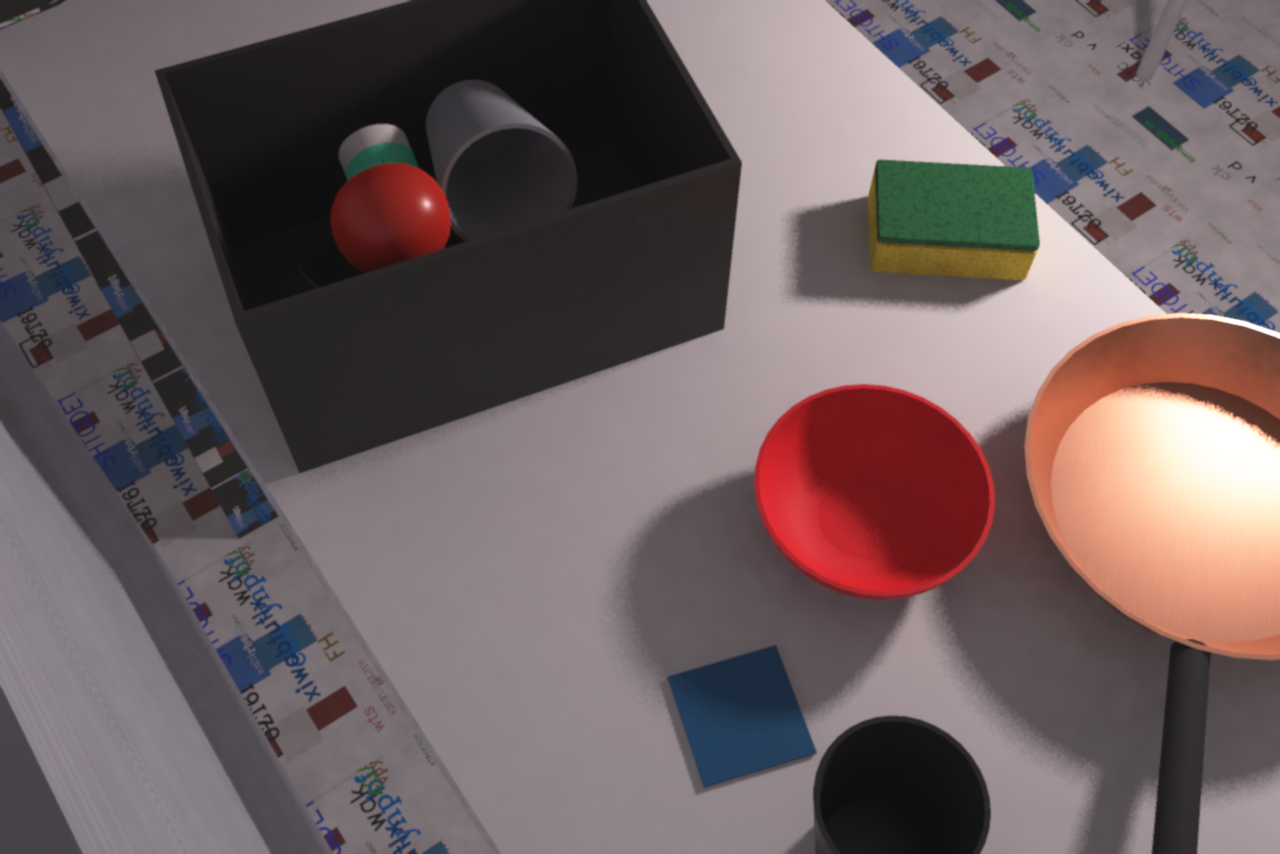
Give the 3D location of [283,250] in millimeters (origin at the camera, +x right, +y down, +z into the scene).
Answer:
(-253, -125, 971)

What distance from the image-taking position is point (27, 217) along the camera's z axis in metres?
2.111

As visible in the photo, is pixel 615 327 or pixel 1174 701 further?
pixel 615 327

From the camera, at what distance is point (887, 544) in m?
0.856

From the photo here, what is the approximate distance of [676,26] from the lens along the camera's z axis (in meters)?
1.092

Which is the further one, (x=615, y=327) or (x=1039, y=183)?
(x=1039, y=183)

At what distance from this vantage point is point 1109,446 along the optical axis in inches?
35.19

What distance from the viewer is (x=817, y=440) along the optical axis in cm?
87.9

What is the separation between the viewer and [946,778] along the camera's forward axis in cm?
71.4

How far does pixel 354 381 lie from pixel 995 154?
5.284 feet

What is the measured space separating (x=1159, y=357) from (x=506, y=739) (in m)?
0.493

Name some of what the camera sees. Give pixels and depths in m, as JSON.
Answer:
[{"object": "tile", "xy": [740, 716], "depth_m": 0.800}, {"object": "cup", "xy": [496, 162], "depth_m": 0.927}]

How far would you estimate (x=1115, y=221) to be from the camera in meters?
2.127

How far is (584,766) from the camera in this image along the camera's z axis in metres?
0.787

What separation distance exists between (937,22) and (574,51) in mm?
1564

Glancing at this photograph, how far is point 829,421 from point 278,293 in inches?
15.36

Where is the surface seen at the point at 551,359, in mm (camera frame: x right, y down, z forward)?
(-57, -44, 889)
